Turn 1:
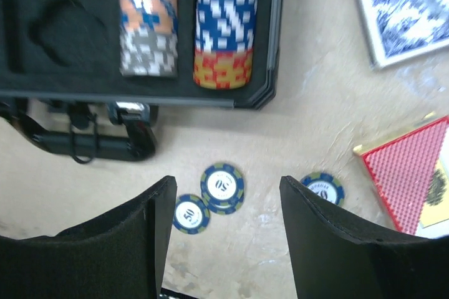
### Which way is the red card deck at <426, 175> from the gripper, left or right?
right

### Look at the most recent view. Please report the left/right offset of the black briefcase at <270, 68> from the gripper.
right: 2.8 cm

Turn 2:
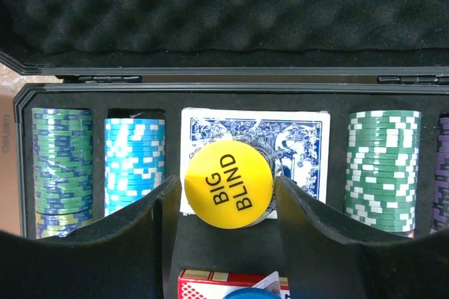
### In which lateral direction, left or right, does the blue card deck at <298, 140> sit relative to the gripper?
right

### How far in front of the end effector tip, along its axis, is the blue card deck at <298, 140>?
~2.5 cm

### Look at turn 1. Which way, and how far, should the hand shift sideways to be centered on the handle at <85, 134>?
left: 13.0 cm

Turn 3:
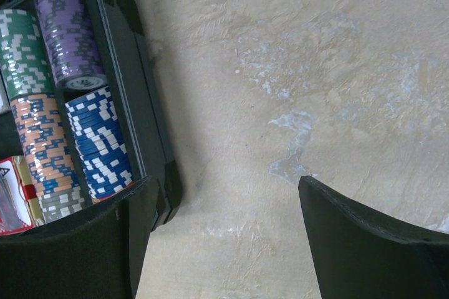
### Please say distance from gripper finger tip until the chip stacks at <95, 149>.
~10.6 cm

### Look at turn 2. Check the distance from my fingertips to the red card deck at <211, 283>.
~7.1 cm

